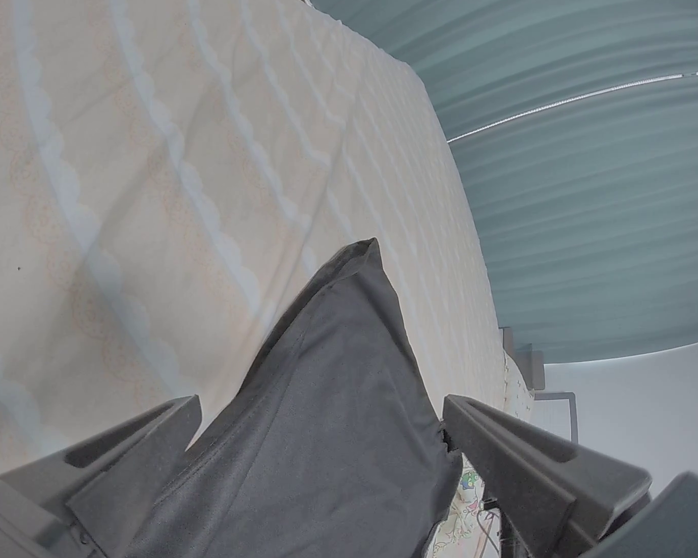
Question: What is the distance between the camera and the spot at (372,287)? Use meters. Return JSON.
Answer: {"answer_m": 0.281}

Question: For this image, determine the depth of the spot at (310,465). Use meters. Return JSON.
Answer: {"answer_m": 0.195}

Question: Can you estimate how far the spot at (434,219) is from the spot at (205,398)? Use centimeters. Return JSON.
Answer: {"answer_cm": 57.7}

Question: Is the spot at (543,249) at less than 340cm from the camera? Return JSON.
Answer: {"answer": true}

